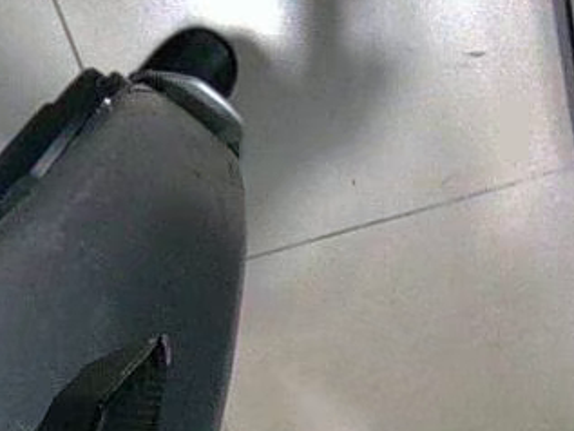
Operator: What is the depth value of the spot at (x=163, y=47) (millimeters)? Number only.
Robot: 608
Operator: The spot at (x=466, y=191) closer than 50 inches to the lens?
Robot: yes
